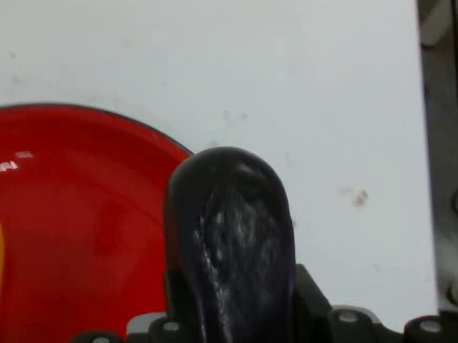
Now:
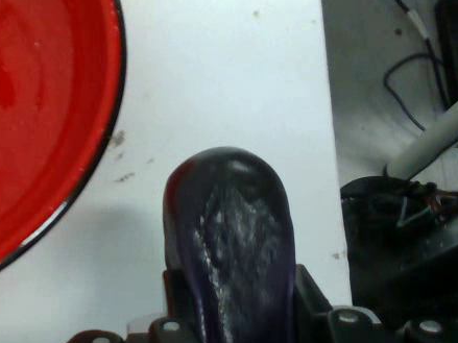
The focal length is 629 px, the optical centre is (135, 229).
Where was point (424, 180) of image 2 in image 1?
out of view
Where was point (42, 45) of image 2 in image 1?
hidden
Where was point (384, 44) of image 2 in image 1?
[452, 164]
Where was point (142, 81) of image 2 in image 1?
hidden
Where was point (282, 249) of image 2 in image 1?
moved
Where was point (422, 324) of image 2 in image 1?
on the gripper
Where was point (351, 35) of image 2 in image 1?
hidden
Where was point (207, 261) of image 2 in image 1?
moved
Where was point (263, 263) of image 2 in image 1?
moved
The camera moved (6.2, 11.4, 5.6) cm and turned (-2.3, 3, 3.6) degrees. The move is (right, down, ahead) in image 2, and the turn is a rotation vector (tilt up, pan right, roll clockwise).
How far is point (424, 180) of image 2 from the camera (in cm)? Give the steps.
Match in image 1: out of view, so can't triangulate
Estimated depth ~ 95.3 cm
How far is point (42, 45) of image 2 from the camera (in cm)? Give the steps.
Match in image 1: hidden, so can't triangulate
Estimated depth ~ 31.1 cm
